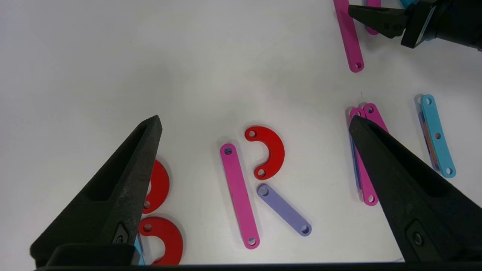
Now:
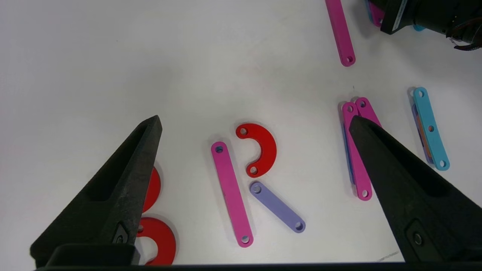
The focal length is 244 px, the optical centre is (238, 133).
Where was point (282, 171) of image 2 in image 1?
[290, 175]
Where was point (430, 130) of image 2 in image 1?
[437, 137]
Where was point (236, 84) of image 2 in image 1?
[246, 87]
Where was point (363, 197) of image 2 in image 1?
[370, 202]
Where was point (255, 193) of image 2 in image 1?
[262, 196]
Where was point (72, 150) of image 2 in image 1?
[83, 148]
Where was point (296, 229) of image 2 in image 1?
[302, 232]
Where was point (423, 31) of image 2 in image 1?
[432, 41]
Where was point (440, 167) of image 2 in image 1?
[447, 174]
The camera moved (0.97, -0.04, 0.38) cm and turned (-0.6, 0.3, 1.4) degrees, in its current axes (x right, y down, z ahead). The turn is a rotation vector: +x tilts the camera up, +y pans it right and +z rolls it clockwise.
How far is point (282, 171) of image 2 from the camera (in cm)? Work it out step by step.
Match in image 1: (290, 175)
Lens distortion: small
Corrected for the turn = (290, 175) rotated by (0.6, -0.3, -1.4) degrees = (290, 171)
Disparity in x = 290 - 282 = 8 px, too small to triangulate
Estimated depth ≈ 31.3 cm
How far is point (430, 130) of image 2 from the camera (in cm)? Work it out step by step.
Match in image 1: (437, 137)
Lens distortion: small
Corrected for the turn = (437, 137) rotated by (0.6, -0.3, -1.4) degrees = (435, 130)
Disparity in x = 435 - 430 = 5 px, too small to triangulate
Estimated depth ≈ 33.9 cm
